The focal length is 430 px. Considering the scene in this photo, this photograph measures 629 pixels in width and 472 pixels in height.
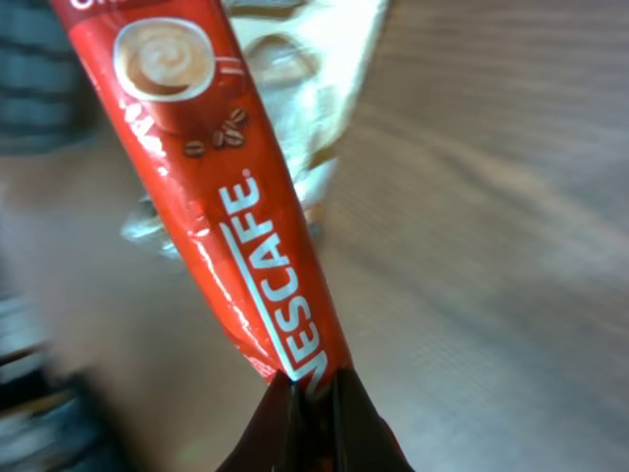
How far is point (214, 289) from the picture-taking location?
0.266 feet

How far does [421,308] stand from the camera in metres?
0.218

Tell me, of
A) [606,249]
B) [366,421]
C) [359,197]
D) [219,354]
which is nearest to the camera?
[366,421]

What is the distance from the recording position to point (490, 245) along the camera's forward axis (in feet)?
0.639

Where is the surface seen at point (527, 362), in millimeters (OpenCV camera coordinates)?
(95, 56, 186)

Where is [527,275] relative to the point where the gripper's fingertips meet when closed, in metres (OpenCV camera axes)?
(0.092, -0.017, 0.090)

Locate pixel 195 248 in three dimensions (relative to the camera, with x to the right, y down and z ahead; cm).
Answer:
(-2.2, 0.2, 7.8)

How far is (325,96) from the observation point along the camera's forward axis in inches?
9.26

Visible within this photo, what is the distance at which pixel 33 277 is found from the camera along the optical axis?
55.5cm

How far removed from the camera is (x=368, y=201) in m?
0.235

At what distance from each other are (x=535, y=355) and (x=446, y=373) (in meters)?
0.044

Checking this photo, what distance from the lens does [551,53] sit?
176 mm

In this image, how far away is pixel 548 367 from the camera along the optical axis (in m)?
0.181

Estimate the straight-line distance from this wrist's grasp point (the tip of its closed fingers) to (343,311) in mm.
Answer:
154

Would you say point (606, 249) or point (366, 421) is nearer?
point (366, 421)

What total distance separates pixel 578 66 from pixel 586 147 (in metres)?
0.034

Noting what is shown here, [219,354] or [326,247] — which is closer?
[326,247]

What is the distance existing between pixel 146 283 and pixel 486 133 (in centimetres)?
31.1

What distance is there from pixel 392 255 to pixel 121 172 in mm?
295

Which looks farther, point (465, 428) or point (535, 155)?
point (465, 428)

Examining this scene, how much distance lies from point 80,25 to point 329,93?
0.177m

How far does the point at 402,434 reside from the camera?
8.92 inches

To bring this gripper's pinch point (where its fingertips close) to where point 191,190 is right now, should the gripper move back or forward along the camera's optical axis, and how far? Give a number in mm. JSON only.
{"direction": "back", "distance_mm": 20}

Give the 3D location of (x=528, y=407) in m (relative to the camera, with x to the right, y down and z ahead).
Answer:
(0.095, 0.076, 0.186)

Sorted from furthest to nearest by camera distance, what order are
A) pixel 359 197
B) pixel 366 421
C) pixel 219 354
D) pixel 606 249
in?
pixel 219 354, pixel 359 197, pixel 606 249, pixel 366 421

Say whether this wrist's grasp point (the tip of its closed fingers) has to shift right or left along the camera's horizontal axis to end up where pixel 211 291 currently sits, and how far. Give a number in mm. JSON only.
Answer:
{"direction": "left", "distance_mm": 21}

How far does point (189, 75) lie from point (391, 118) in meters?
0.168
